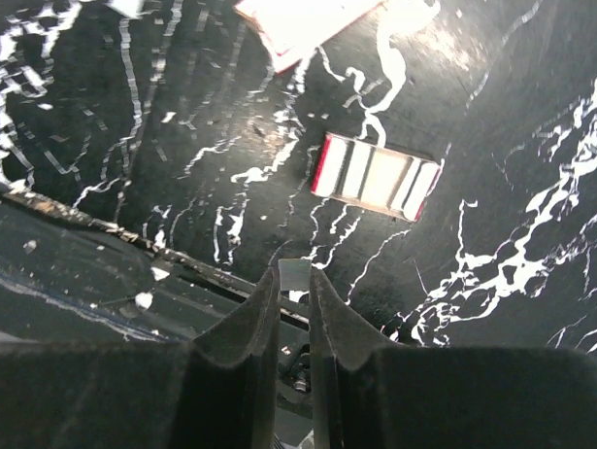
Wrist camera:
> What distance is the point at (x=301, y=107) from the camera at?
22.8 cm
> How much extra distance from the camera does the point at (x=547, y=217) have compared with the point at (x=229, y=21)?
3.7 cm
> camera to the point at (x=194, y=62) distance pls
22.1 cm
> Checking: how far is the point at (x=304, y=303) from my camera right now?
28.7 cm
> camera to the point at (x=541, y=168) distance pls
23.5 cm
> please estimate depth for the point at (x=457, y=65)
21.4 cm
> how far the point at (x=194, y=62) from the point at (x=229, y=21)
3.0 cm
